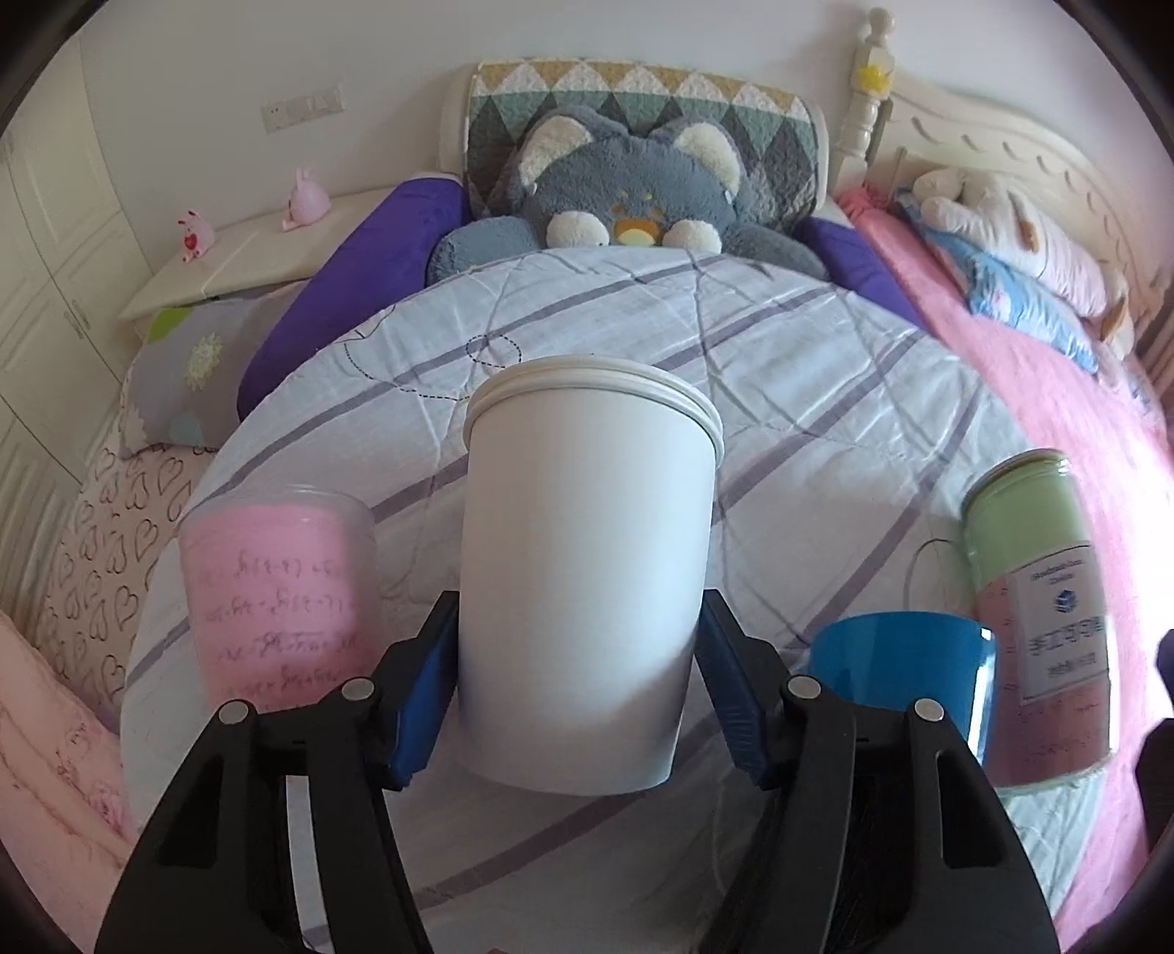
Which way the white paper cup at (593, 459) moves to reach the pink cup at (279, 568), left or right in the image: left.
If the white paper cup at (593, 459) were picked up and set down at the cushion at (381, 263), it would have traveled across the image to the left.
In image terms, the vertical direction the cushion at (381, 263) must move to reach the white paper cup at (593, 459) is down.
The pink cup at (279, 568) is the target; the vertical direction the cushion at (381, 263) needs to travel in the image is down.
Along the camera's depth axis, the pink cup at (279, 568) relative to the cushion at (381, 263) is closer.
